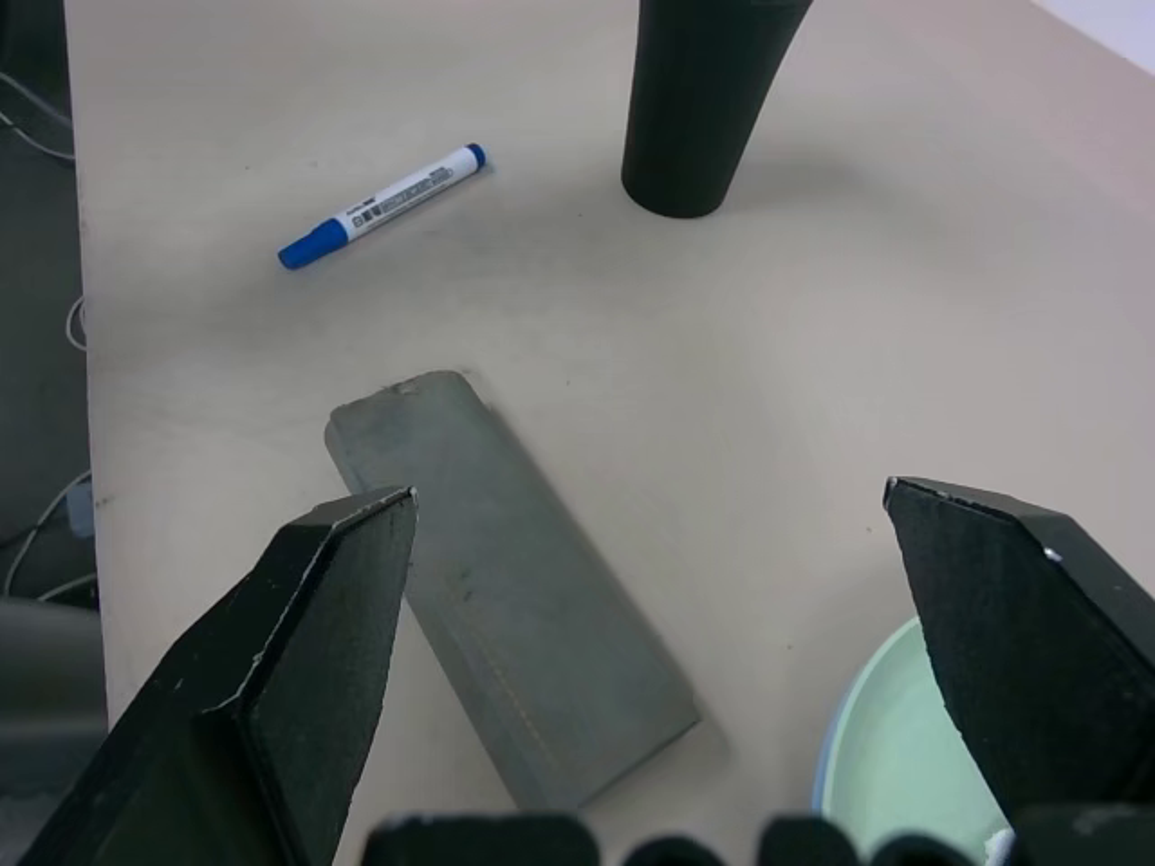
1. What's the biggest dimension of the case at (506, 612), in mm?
154mm
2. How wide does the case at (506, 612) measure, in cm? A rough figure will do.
6cm
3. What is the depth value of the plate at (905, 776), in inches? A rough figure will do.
8in
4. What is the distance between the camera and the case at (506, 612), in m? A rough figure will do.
0.22m
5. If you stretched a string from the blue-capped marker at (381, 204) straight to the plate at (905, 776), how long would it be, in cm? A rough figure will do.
32cm
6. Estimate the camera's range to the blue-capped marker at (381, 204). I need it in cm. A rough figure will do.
35cm
